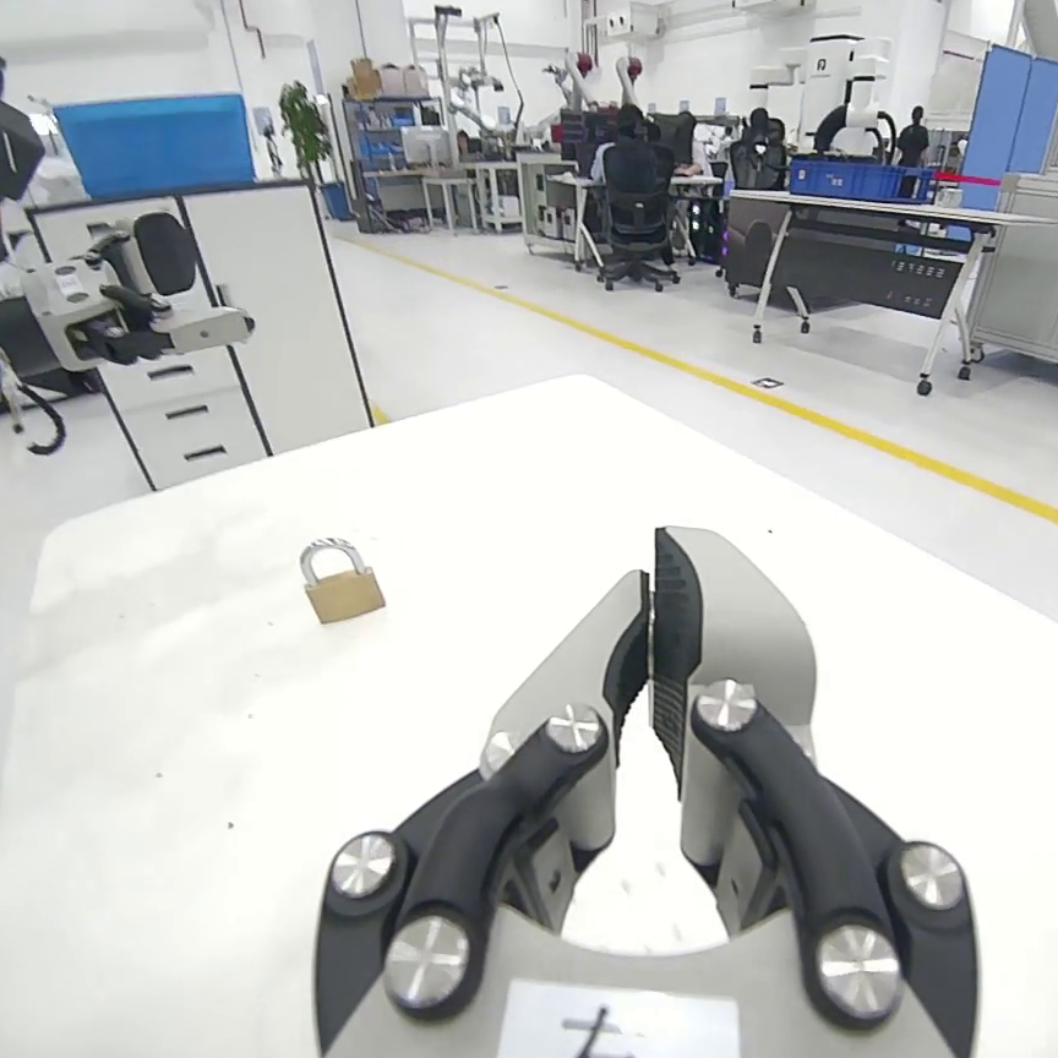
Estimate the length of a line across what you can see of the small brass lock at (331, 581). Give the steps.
Actual size ~ 4.6 cm
Endpoints: (305, 592), (367, 567)
Size in pixels = sqrt((367 - 305)**2 + (592 - 567)**2) = 67 px
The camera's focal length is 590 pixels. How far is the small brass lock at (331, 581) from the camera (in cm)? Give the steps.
Depth = focal length * actual size / size in pixels = 590 * 4.6 / 67 = 40.5 cm
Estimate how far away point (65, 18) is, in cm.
401.6
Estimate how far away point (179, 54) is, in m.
4.580
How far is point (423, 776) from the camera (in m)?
0.309
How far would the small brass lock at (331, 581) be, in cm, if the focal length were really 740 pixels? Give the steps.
Depth = focal length * actual size / size in pixels = 740 * 4.6 / 67 = 50.8 cm
